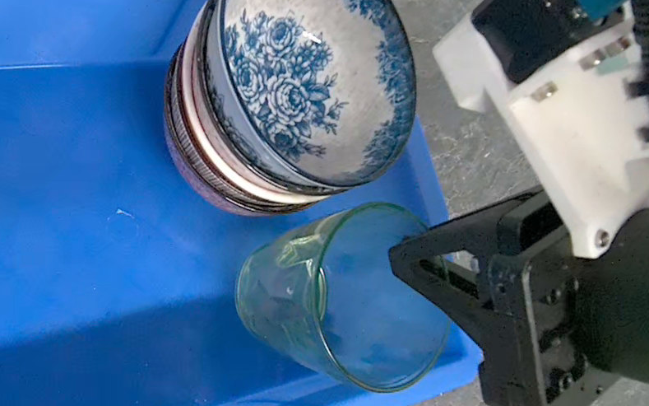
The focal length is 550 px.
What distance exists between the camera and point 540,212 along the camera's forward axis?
24.3 centimetres

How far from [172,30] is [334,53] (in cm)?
10.1

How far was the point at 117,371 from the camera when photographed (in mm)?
290

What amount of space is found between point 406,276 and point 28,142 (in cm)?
22.1

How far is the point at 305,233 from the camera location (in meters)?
0.29

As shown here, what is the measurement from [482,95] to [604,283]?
0.242 feet

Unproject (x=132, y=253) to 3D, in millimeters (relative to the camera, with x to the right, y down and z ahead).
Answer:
(-116, 28, 316)

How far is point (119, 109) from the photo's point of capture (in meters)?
0.34

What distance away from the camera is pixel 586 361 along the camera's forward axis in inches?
9.21

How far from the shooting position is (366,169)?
11.33 inches

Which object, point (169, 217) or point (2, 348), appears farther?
point (169, 217)

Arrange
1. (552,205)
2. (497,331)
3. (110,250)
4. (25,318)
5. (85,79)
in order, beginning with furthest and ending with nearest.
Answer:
(85,79) → (110,250) → (25,318) → (552,205) → (497,331)

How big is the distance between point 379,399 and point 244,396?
0.307 ft

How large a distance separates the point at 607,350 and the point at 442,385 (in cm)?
9.8

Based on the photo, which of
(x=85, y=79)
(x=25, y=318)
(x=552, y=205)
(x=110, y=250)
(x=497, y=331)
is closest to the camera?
(x=497, y=331)

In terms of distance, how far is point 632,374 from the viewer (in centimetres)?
22.2

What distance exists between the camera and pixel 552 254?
0.22 meters

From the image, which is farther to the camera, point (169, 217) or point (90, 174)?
point (169, 217)

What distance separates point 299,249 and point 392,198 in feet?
0.28

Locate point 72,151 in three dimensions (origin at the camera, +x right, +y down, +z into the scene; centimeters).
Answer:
(-15.2, -3.0, 31.1)

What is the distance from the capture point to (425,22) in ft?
1.80

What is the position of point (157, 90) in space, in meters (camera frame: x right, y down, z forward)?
(-0.112, -0.071, 0.358)
